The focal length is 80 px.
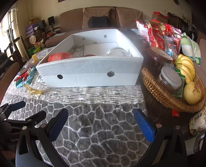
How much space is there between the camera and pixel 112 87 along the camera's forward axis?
24.5 centimetres

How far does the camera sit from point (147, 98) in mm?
212

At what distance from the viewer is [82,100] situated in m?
0.219

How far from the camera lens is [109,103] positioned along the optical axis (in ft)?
0.687

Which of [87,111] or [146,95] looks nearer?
[87,111]

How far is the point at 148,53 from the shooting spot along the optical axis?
21.5 cm

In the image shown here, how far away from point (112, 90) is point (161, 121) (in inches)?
7.10

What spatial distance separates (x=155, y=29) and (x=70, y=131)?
1.615 ft

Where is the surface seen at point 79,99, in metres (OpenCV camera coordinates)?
(-0.064, 0.040, 0.222)

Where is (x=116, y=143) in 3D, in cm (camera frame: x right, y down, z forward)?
(3.4, 12.8, 13.8)

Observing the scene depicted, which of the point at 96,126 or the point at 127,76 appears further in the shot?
the point at 127,76

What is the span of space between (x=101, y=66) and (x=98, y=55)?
0.219 m

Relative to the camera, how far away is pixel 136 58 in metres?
0.167

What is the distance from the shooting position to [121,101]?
21.1 cm

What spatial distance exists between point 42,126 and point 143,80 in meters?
0.266

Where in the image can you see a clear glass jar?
(117,52)

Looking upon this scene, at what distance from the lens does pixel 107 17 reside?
103.7 cm

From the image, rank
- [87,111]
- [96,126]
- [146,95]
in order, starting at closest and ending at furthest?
1. [96,126]
2. [87,111]
3. [146,95]
